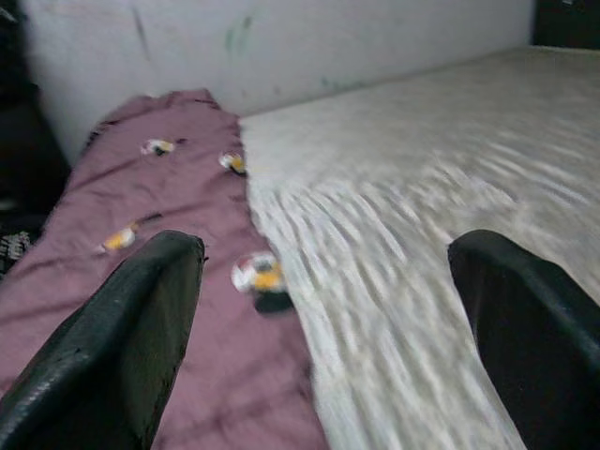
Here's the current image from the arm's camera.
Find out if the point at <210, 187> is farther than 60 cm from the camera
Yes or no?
yes
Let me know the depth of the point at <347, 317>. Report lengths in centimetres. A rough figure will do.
From the viewpoint of this photo, the point at <347, 317> is 46 cm away.
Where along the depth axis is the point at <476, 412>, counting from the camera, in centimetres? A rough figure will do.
The point at <476, 412> sits 34 cm from the camera.
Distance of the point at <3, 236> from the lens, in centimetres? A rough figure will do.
The point at <3, 236> has a depth from the camera of 102 cm.
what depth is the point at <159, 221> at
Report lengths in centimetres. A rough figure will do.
In this image, the depth of the point at <159, 221> is roughly 72 cm.
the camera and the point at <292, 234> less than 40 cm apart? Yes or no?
no
